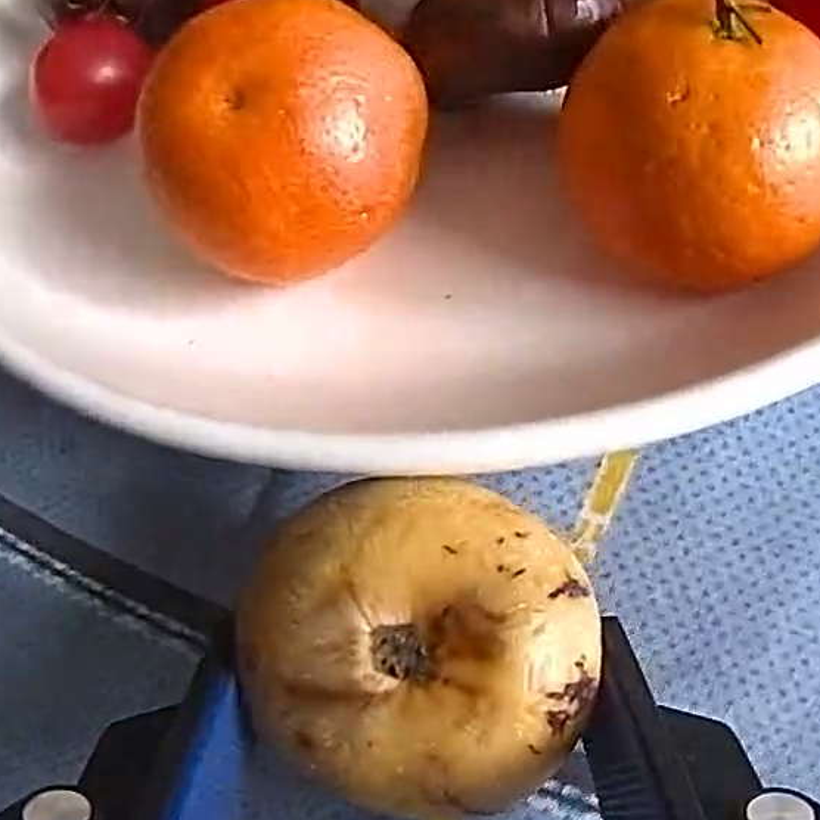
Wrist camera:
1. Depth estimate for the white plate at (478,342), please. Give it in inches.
5.6 in
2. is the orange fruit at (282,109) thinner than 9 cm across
Yes
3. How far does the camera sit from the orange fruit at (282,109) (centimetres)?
12.3 cm
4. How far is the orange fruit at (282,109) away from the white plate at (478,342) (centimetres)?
4.7 cm
